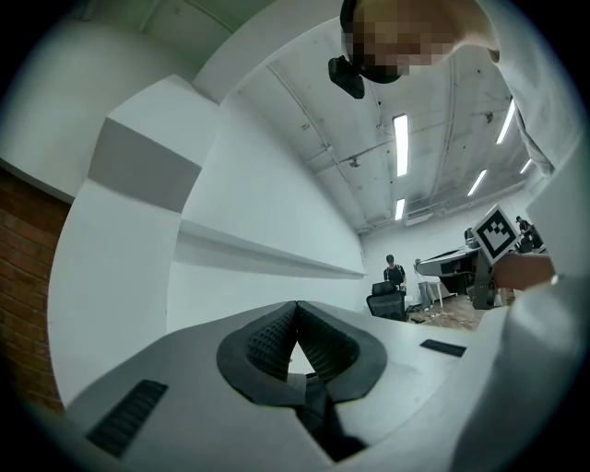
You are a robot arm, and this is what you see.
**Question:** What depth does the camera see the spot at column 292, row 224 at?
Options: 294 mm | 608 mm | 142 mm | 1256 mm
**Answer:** 1256 mm

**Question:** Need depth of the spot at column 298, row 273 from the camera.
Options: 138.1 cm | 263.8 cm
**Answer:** 138.1 cm

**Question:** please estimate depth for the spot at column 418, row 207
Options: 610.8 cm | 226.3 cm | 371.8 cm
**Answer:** 371.8 cm

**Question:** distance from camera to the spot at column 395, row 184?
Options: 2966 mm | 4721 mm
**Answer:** 2966 mm

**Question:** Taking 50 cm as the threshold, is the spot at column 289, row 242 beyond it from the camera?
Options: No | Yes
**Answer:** Yes

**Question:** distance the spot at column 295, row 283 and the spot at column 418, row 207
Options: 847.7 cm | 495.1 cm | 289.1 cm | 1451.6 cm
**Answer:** 495.1 cm

